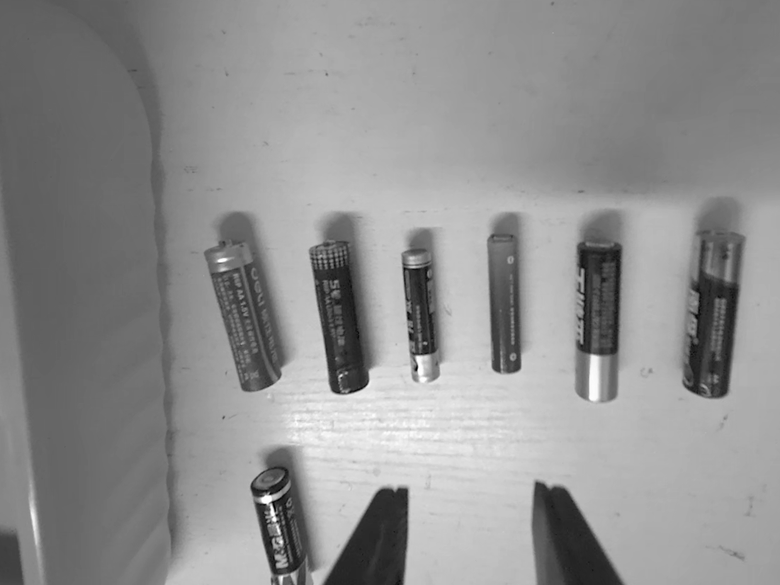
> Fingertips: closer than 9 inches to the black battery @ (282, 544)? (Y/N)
Y
